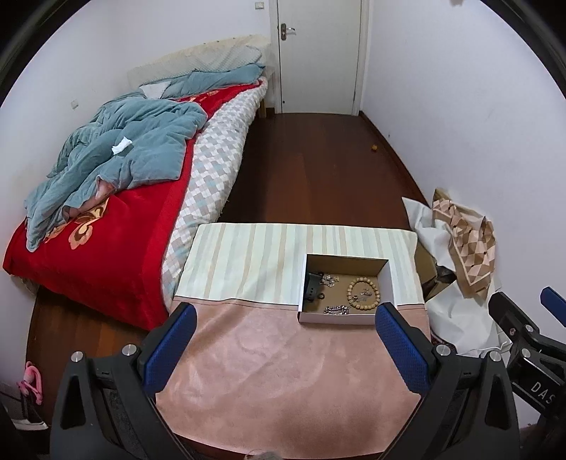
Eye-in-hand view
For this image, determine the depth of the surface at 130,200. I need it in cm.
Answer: Around 56.9 cm.
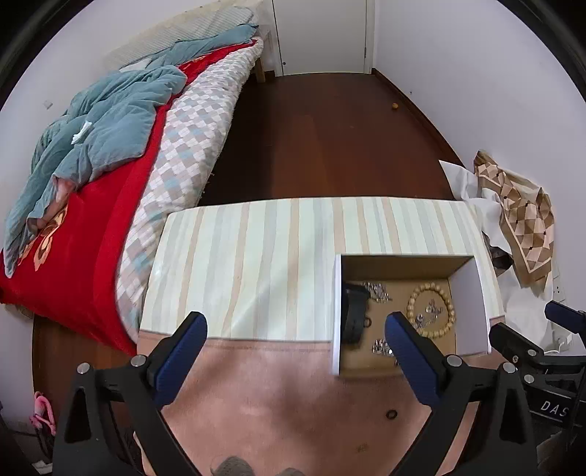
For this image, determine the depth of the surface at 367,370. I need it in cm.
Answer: Around 23.0 cm.
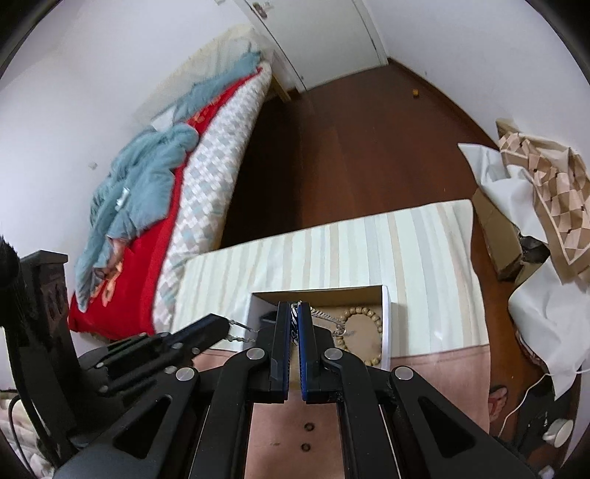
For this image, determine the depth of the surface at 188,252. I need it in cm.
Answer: Around 54.6 cm.
